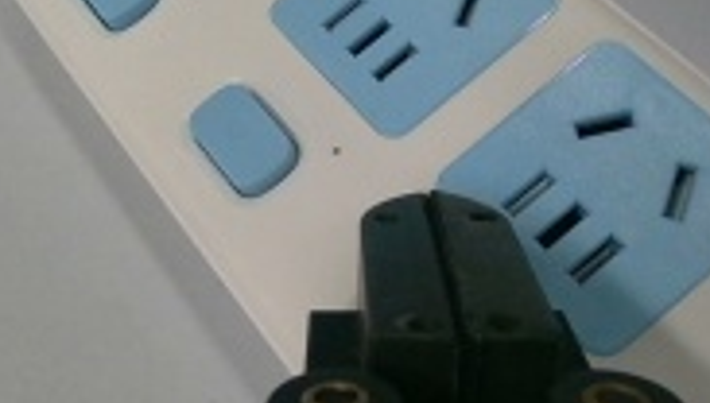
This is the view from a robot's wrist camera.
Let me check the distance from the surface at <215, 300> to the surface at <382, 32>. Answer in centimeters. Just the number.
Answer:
6
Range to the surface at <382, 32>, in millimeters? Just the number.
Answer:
130
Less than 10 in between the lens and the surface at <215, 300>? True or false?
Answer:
true
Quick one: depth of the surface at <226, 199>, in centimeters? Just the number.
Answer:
13
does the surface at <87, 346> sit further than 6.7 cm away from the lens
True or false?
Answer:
true
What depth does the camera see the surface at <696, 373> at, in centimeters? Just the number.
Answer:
10
